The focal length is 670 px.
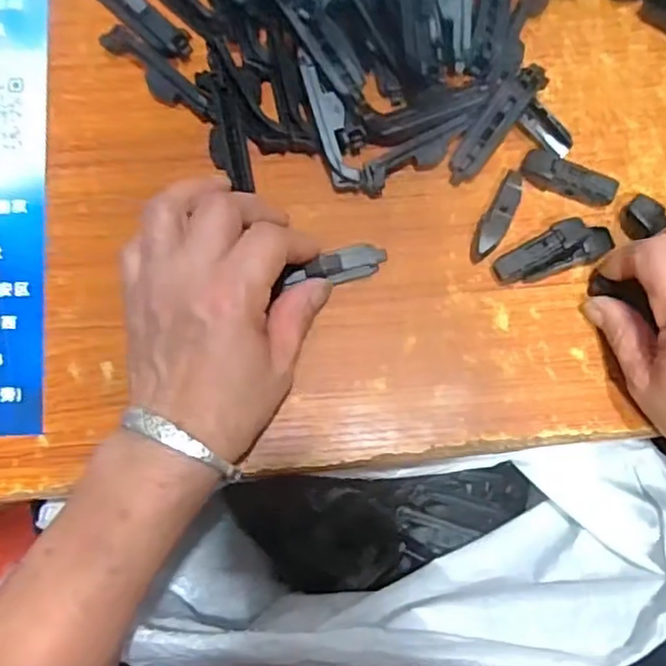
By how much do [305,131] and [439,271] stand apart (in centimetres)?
10.5

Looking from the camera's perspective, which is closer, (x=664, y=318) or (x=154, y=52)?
(x=664, y=318)

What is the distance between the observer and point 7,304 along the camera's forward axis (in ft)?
1.245

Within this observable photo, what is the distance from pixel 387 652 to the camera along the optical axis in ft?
1.078

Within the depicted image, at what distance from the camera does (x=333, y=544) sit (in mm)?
468

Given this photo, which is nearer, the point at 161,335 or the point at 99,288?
the point at 161,335

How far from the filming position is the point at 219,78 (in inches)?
15.49

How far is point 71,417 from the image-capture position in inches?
14.33

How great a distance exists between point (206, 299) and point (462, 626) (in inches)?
8.86

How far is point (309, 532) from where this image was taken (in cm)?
47.6

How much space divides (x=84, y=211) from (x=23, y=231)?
34 mm

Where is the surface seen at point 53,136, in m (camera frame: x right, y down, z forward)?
(-0.155, -0.106, 0.404)

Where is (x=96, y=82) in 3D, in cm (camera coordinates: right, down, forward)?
(-13.2, -13.8, 41.2)

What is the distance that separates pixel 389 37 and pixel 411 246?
11.5 cm

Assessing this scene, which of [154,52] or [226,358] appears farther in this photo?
[154,52]

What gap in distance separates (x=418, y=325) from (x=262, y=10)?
18.5 cm

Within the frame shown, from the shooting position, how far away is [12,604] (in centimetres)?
28.7

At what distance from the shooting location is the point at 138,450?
0.308m

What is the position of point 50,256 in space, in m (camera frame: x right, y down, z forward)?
(-0.152, -0.039, 0.384)

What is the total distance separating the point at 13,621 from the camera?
28.2cm

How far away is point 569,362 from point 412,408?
91 mm
